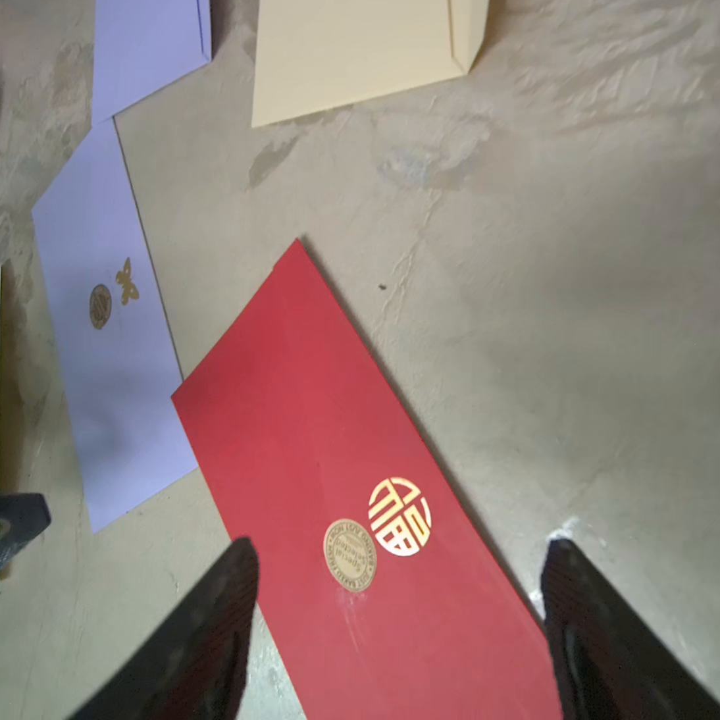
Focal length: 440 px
On a mirror-reversed display of this view, which side of the cream envelope seen at (371,2) would the lilac envelope seen at (121,370) show up on, right or left?
right

Lowering the maximum range of a depth filter until one of the lilac envelope seen at (121,370) or the round gold seal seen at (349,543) is dropped, which goes first?
the lilac envelope

If the wrist camera were rolled a half turn about its viewing axis before the shot, which side of the lilac envelope seen at (121,370) would the round gold seal appear on, right or left?
left

